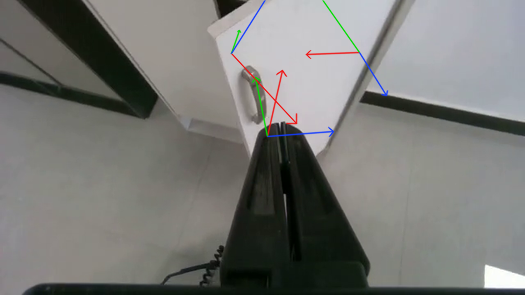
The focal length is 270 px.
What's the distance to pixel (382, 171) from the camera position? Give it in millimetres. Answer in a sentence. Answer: From the lens, pixel (382, 171) is about 1060 millimetres away.
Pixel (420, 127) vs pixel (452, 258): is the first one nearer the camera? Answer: no
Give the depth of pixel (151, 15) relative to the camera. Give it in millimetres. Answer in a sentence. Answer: Pixel (151, 15) sits 533 millimetres from the camera.
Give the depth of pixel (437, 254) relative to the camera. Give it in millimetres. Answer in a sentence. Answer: The camera is separated from pixel (437, 254) by 954 millimetres.
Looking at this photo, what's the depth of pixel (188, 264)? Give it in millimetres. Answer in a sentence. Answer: Seen from the camera, pixel (188, 264) lies at a depth of 1007 millimetres.
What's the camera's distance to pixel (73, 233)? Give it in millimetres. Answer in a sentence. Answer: The range from the camera to pixel (73, 233) is 1073 millimetres.
